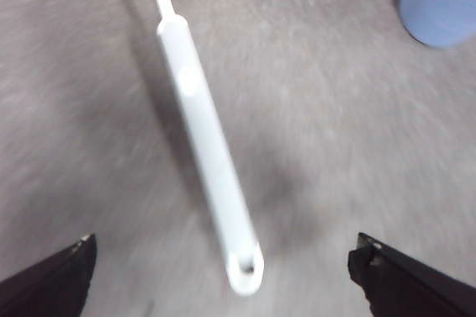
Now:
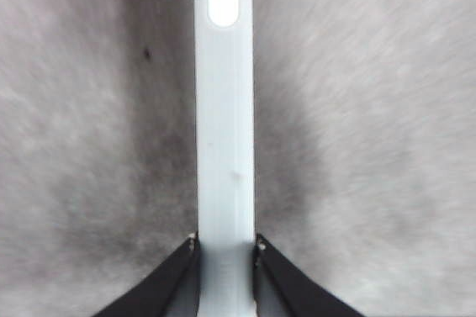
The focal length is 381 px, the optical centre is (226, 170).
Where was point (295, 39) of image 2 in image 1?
[275, 94]
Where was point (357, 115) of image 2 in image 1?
[317, 136]
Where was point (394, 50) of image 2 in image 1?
[333, 98]
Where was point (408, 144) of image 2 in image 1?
[349, 151]
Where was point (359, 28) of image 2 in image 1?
[312, 87]
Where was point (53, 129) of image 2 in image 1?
[134, 150]
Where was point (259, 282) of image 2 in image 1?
on the gripper
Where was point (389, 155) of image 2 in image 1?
[339, 158]
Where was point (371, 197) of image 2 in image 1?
[331, 184]
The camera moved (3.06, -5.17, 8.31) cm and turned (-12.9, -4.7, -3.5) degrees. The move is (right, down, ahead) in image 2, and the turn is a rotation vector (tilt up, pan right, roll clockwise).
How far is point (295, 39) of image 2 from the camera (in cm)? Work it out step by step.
Same point in image 1: (275, 94)
Lens distortion: small
With the camera's turn undone = (275, 94) rotated by (12.9, 4.7, 3.5) degrees = (320, 2)
Shift in y = 2 − 39 = -37 px
Pixels from centre = 2 − 170 = -168 px
Depth = (focal length × move down − pixels from centre × move ahead) ÷ shift = (381 × (-5.17) − (-168) × 8.31) ÷ (-37) = (-1969.77 − (-1396.08)) ÷ (-37) = -573.69 ÷ (-37) = 15.5 cm
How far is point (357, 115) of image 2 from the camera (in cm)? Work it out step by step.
Same point in image 1: (317, 136)
Lens distortion: small
With the camera's turn undone = (317, 136) rotated by (12.9, 4.7, 3.5) degrees = (361, 51)
Shift in y = 51 − 115 = -64 px
Pixels from centre = 51 − 170 = -119 px
Depth = (focal length × move down − pixels from centre × move ahead) ÷ shift = (381 × (-5.17) − (-119) × 8.31) ÷ (-64) = (-1969.77 − (-988.89)) ÷ (-64) = -980.88 ÷ (-64) = 15.3 cm
